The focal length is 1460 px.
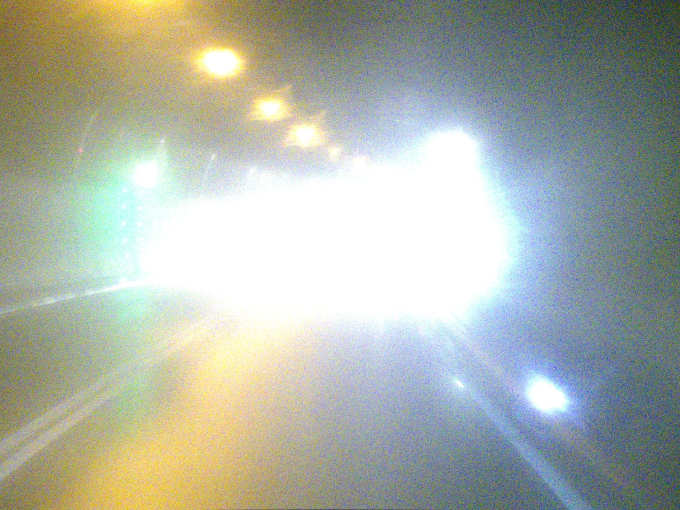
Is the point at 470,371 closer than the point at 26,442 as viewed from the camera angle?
No

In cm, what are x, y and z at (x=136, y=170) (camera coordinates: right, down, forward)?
(-606, -250, 4325)

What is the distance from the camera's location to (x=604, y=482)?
8292 millimetres

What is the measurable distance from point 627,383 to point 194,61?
19315 mm

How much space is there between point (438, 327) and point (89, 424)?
11930mm

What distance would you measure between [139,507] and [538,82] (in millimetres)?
15780

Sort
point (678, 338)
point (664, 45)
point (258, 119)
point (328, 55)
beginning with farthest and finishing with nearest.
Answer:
point (258, 119) → point (328, 55) → point (664, 45) → point (678, 338)

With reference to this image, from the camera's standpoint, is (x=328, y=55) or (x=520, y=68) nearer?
(x=520, y=68)

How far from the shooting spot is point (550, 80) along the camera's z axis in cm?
2140

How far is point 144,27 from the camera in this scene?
83.9 ft

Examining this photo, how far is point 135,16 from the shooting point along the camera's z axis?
24.0m

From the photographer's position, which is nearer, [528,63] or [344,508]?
[344,508]

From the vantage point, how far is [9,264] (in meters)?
30.1

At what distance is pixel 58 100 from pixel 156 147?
12.7 metres

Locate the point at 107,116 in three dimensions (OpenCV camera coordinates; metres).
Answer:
(-6.02, -3.56, 37.61)

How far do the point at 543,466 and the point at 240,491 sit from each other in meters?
2.14

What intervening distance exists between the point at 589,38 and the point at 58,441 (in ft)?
30.8

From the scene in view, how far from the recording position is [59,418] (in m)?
11.5

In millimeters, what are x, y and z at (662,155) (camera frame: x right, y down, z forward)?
(3178, -971, 14408)

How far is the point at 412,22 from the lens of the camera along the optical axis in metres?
25.1

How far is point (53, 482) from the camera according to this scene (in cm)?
897

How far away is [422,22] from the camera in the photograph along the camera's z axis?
82.7 ft

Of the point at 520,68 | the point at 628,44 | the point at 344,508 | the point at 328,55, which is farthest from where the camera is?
the point at 328,55
